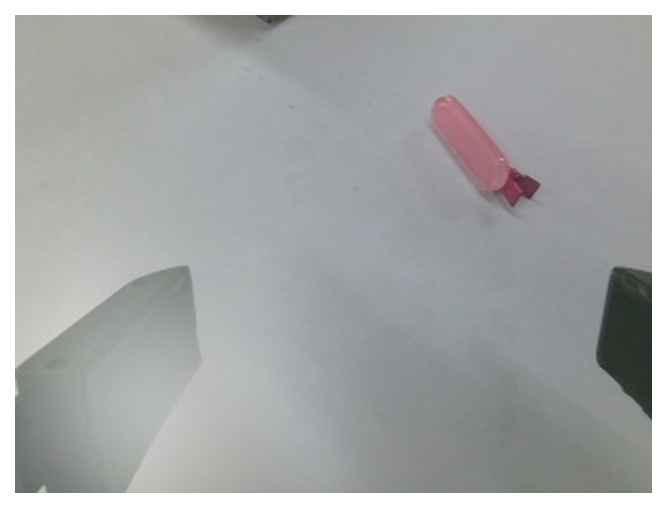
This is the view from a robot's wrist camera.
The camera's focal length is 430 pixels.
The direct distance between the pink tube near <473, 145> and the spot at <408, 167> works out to 0.026 meters.
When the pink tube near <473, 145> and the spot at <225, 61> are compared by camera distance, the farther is the spot at <225, 61>.
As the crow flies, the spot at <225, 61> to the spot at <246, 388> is 0.157 meters.
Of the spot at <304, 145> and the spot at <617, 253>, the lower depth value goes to the spot at <617, 253>.
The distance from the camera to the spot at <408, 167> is 0.168 meters.
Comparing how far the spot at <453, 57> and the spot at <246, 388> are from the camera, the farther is the spot at <453, 57>.
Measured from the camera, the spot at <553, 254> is 0.142 meters away.
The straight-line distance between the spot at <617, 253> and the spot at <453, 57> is 0.110 meters.
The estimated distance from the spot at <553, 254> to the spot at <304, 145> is 0.105 meters.
